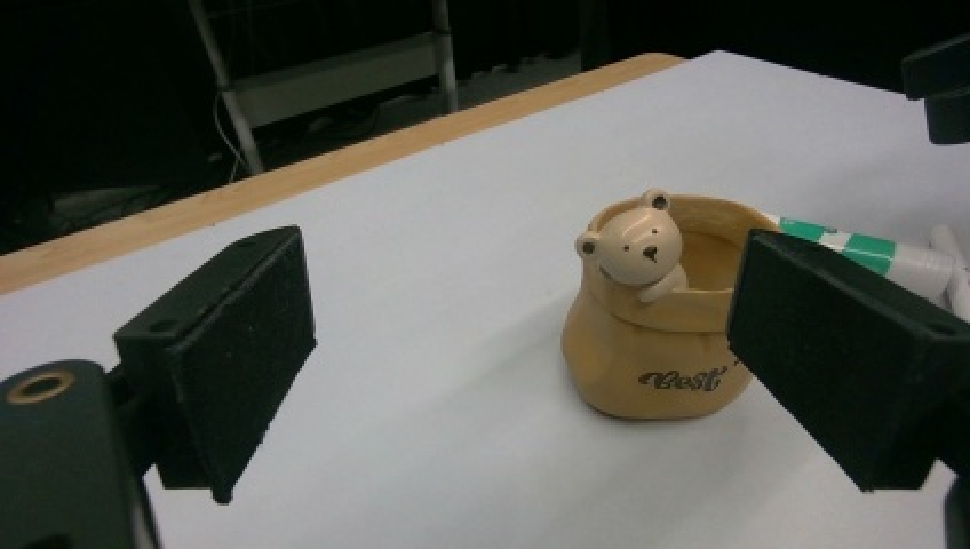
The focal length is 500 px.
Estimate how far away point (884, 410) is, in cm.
6.6
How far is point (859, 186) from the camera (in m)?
0.361
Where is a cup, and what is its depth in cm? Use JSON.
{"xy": [655, 323], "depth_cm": 18.3}
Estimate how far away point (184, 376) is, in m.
0.062
